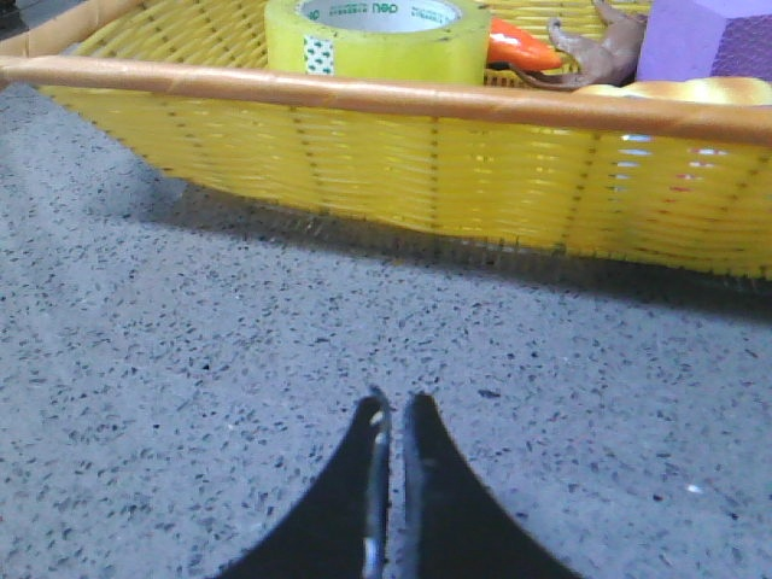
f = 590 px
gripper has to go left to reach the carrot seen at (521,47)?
No

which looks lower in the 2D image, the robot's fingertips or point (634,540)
Point (634,540) is lower in the 2D image.

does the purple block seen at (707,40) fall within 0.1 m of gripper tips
No

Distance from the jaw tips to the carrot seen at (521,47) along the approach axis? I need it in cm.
I'd say 26.3 cm.

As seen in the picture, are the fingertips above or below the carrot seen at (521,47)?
In the picture, the fingertips are below the carrot seen at (521,47).

